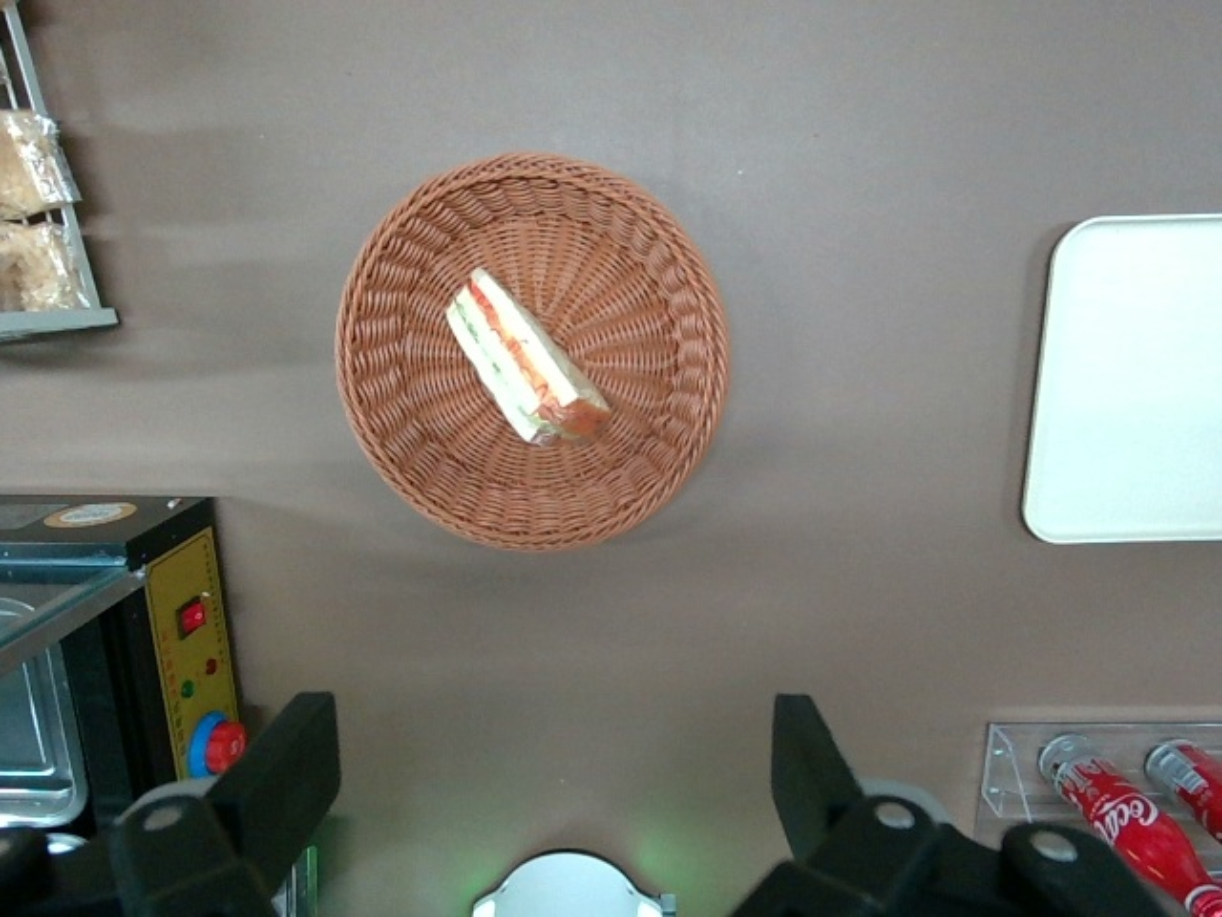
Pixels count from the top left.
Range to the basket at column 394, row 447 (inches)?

23.0 inches

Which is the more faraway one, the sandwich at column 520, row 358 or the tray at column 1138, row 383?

the tray

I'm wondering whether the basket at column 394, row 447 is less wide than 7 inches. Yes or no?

no

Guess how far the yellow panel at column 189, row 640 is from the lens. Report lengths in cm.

59.9 centimeters

